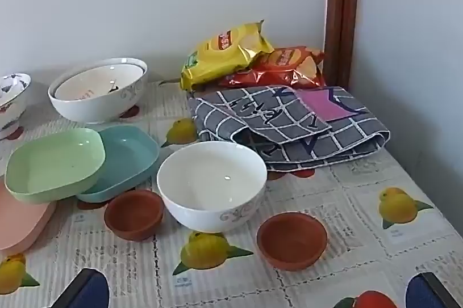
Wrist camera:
- To bring the teal plate at pixel (132, 154) to the yellow crisp bag at pixel (230, 51), should the robot move it toward the left or the right side of the image?
= right
- I need the yellow crisp bag at pixel (230, 51) at the green plate at pixel (53, 167). Do I move it left or right in the picture?
= left
- Does the white bowl at pixel (211, 184) measure over 5 centimetres across? Yes or no?
= Yes.
- To put the teal plate at pixel (132, 154) where the grey checked cloth at pixel (296, 128) is, should it go right or left in the photo?
= right
